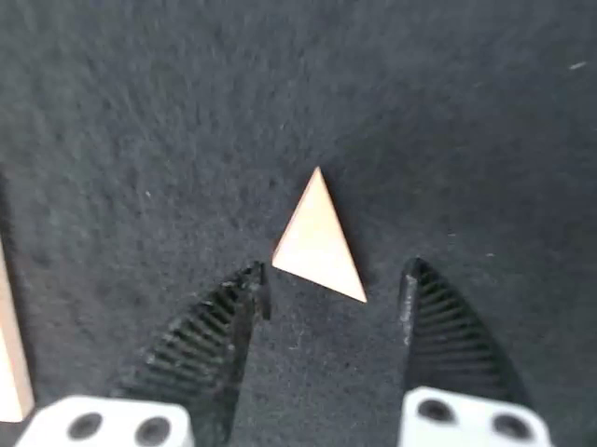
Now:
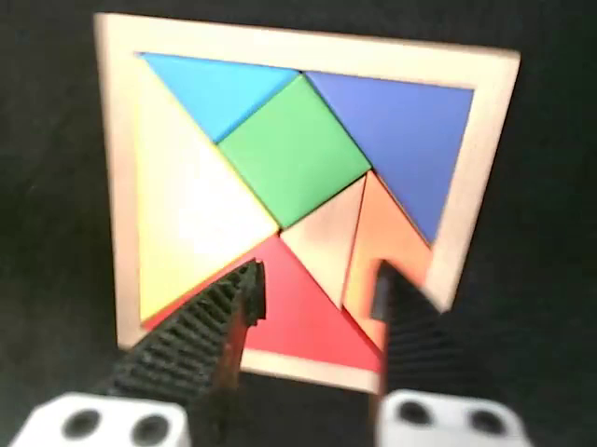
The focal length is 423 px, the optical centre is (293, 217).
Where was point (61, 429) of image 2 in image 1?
on the gripper
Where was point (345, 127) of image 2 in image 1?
out of view
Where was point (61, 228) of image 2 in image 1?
out of view
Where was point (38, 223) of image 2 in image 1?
out of view
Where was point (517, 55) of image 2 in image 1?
out of view
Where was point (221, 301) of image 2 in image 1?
on the gripper
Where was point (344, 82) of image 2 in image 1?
out of view
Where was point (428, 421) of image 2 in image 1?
on the gripper
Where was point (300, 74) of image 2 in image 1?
out of view
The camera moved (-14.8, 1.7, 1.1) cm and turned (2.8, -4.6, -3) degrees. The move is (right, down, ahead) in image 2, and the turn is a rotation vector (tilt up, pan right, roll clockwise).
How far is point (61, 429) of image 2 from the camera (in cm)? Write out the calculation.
Match in image 1: it moves with the camera, so can't triangulate
Depth by eye ≈ 7.2 cm
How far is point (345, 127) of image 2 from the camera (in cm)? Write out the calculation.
Match in image 1: out of view, so can't triangulate
Depth by eye ≈ 13.7 cm
